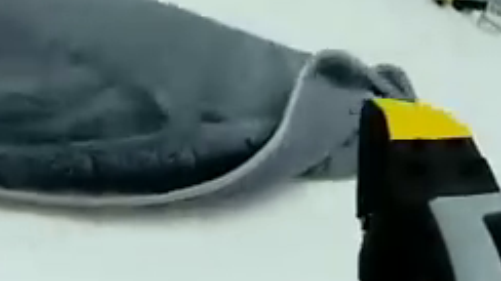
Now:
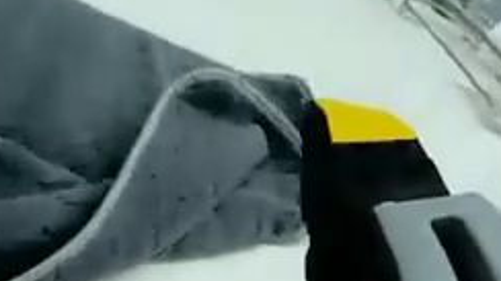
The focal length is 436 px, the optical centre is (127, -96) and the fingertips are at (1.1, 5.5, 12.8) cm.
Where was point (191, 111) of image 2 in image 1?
[323, 79]
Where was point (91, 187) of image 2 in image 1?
[264, 123]
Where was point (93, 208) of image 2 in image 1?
[268, 135]
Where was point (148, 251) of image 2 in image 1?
[294, 172]
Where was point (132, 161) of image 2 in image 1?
[290, 108]
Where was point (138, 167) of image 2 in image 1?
[294, 112]
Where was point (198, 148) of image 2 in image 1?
[330, 101]
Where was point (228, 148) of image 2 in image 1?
[351, 105]
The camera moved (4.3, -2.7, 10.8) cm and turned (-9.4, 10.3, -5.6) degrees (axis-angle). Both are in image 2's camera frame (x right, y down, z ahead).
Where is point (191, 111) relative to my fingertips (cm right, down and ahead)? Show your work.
In image 1: (323, 79)
Lens distortion: too large to triangulate
Depth by eye ≈ 23.6 cm
Right of the camera ≈ 3.8 cm
Down from the camera ≈ 12.3 cm
Offset = (right, down, depth) - fingertips = (3.8, 12.3, 23.6) - (1.1, 5.5, 12.8) = (2.7, 6.8, 10.8) cm
Would the fingertips close on that exact spot? no
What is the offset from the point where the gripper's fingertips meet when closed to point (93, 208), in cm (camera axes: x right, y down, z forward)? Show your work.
In image 1: (268, 135)
Lens distortion: too large to triangulate
Depth by eye ≈ 15.3 cm
Right of the camera ≈ -1.5 cm
Down from the camera ≈ 13.0 cm
Offset = (right, down, depth) - fingertips = (-1.5, 13.0, 15.3) - (1.1, 5.5, 12.8) = (-2.6, 7.5, 2.5) cm
Would the fingertips close on that exact spot? no
